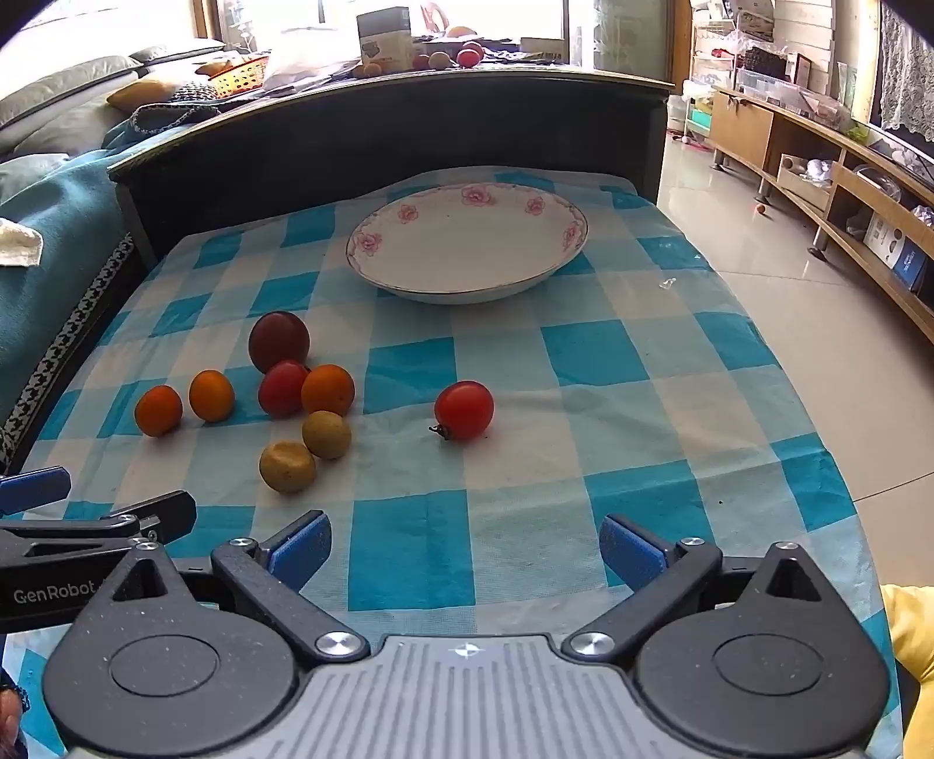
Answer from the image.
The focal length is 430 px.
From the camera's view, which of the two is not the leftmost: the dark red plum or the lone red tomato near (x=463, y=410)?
The lone red tomato.

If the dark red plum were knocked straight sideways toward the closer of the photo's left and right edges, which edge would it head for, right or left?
Left.

